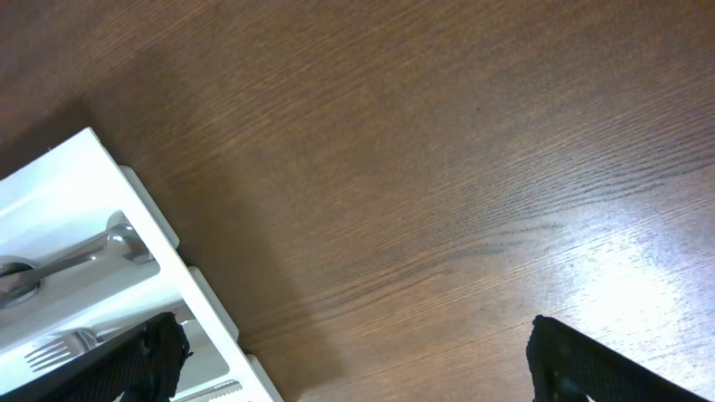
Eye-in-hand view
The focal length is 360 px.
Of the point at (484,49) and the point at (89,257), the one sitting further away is the point at (89,257).
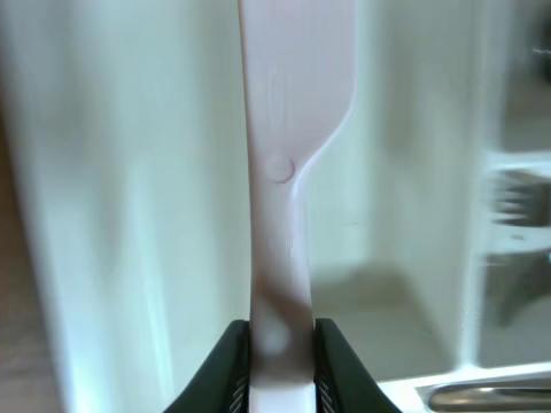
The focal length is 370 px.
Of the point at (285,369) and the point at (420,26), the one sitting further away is the point at (420,26).
